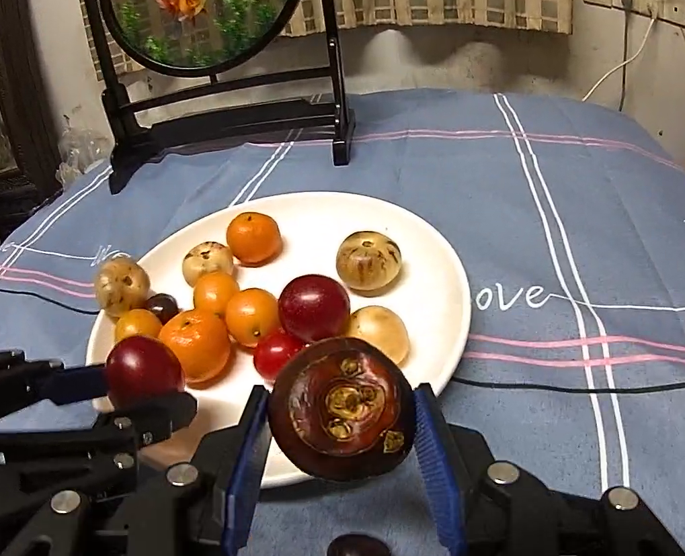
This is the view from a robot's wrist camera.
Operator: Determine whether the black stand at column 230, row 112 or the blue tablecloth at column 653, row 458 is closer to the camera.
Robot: the blue tablecloth
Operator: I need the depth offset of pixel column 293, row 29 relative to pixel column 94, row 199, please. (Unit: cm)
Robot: roughly 35.9cm
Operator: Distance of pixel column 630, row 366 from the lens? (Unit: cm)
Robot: roughly 20.0cm
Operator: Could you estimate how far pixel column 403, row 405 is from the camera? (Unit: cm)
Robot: roughly 10.7cm
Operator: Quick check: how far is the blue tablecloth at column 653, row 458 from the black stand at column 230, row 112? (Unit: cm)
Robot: roughly 59.2cm
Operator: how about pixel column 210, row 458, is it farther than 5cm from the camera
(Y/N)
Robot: Y
